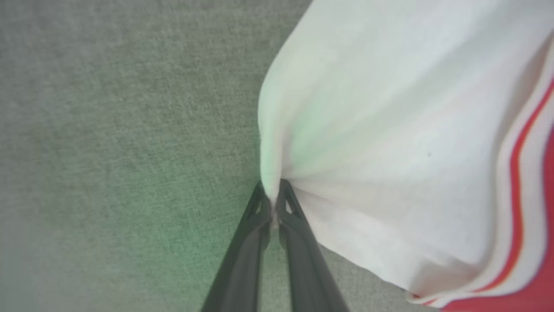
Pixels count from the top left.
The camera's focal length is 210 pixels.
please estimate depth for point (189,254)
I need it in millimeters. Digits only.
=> 111
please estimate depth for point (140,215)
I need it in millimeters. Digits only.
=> 105
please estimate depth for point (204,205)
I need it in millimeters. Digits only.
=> 104
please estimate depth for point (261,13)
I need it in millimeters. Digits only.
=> 78
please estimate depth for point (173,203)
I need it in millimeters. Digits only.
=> 104
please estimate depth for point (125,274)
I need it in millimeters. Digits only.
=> 116
